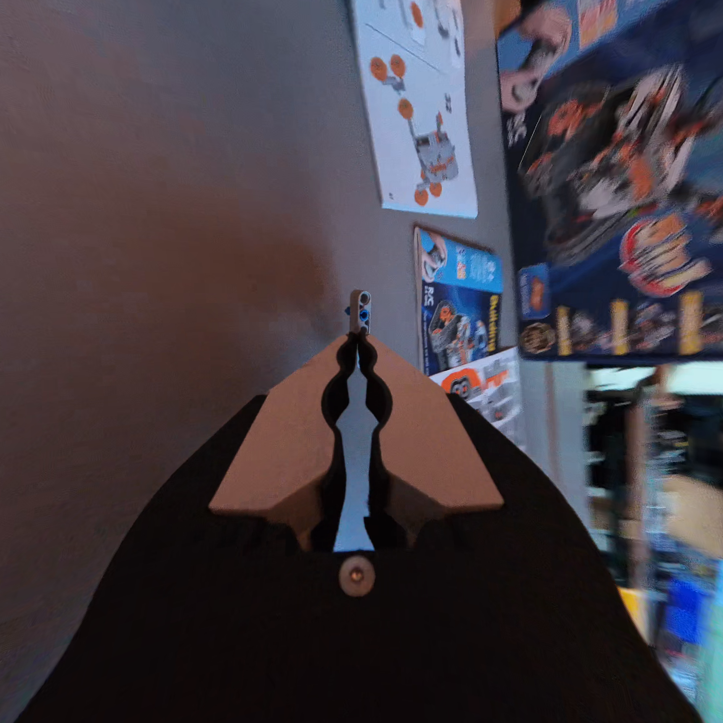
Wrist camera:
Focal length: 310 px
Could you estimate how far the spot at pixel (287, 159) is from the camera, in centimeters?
15.1 cm
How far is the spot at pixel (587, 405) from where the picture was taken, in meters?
1.883 m
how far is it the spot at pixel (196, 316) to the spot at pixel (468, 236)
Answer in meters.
0.231 m
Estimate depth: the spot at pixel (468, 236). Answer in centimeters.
26.6 cm
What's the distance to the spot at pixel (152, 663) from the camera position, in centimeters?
4.2 cm
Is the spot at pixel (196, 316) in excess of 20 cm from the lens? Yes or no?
no
